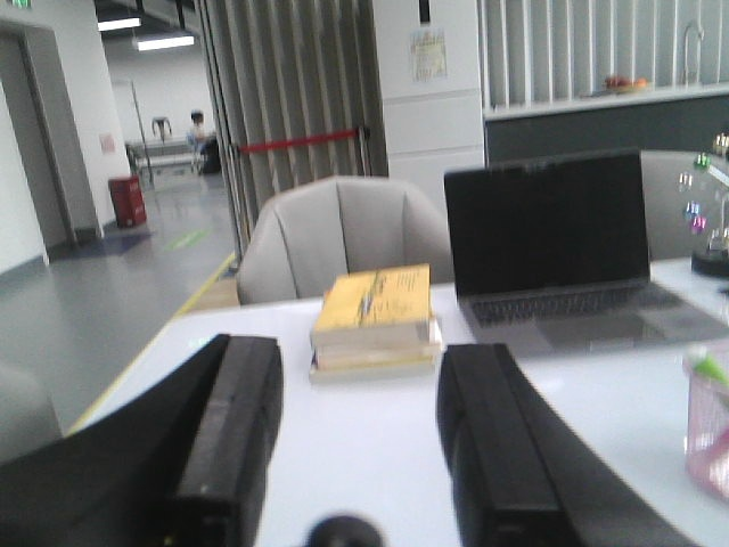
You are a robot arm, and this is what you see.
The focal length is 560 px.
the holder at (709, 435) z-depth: 0.429 meters
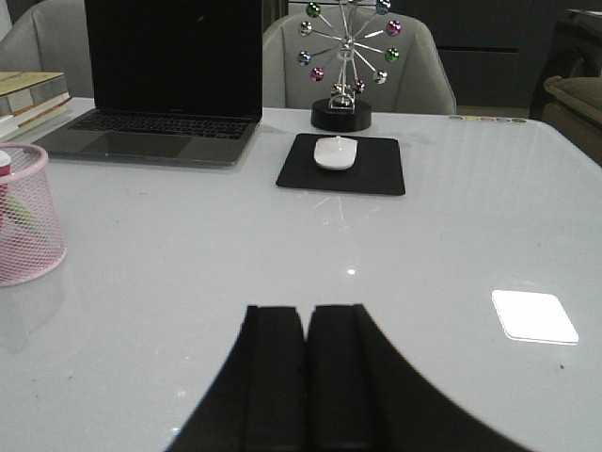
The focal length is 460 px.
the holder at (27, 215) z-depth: 0.390 meters
